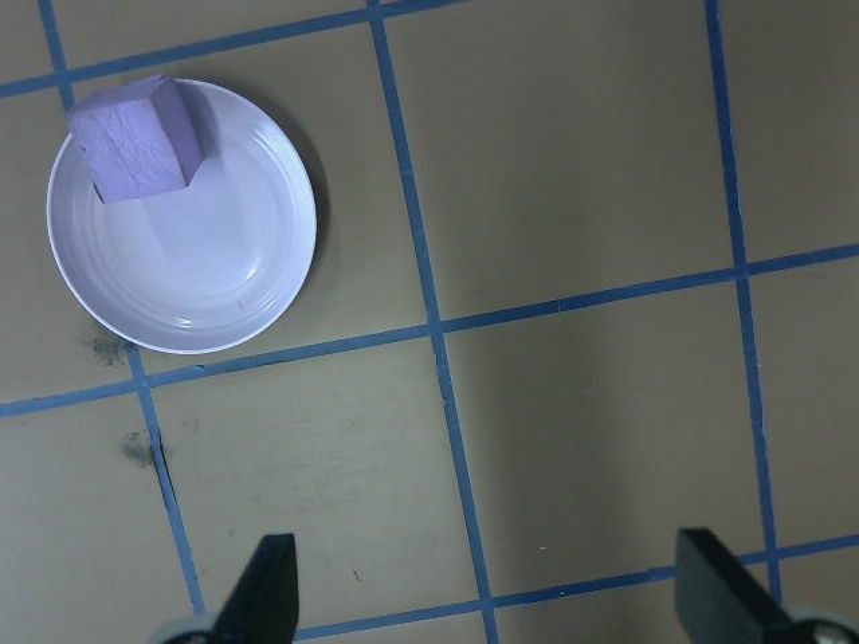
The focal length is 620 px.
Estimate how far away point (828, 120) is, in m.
0.463
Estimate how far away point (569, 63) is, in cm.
46.0
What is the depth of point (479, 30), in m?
0.457
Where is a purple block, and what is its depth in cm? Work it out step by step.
Pixel: (133, 134)
Edges: (117, 88), (154, 194)
Apparent size = sqrt((154 - 117)^2 + (194 - 88)^2) = 112 px
Physical size: about 7.3 cm
Depth = focal length * physical size / apparent size = 620 * 7.3 / 112 = 40.4 cm
